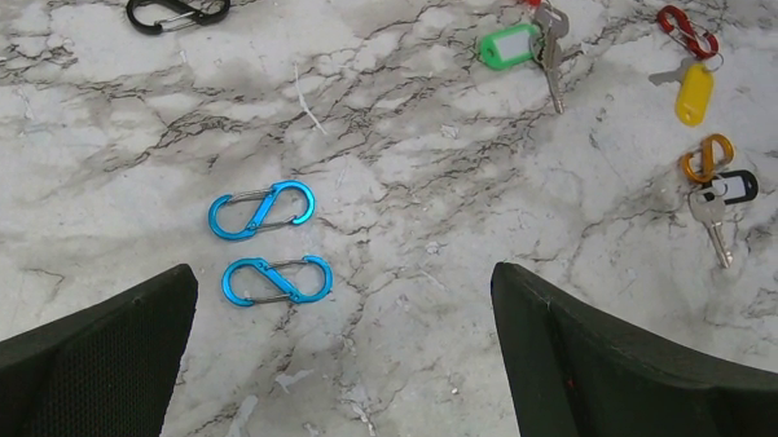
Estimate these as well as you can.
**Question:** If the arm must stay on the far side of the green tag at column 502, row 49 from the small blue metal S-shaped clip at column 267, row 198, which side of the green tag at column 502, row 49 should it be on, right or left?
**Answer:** Right

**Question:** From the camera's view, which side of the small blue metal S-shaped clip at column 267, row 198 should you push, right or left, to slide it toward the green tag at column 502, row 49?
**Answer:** Left

